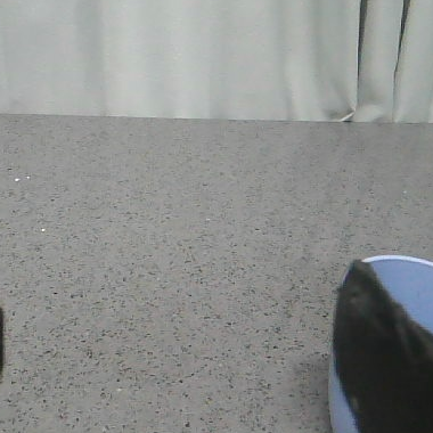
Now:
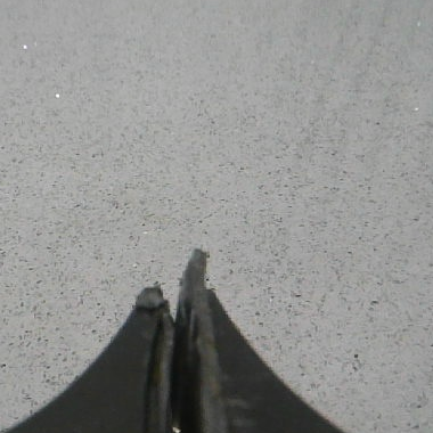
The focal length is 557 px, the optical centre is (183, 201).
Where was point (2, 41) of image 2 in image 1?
out of view
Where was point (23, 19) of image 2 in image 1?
[19, 153]
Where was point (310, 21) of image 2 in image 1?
[300, 179]
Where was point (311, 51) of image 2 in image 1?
[301, 209]
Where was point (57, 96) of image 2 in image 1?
[42, 230]
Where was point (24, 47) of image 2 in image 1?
[16, 179]
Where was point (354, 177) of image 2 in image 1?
hidden
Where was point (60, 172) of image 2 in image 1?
[34, 312]
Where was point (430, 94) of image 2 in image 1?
hidden
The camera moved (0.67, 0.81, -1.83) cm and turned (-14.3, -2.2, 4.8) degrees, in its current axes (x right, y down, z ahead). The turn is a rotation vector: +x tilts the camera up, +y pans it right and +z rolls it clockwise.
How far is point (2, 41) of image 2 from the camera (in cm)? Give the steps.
Same point in image 1: out of view, so can't triangulate
Depth ≈ 61.3 cm
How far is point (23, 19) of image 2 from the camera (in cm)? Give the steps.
Same point in image 1: (19, 153)
Lens distortion: small
Corrected for the turn = (19, 153) rotated by (14.3, 2.2, -4.8) degrees = (25, 22)
Parallax in y = 22 - 19 = 3 px, too small to triangulate
Depth ≈ 64.9 cm
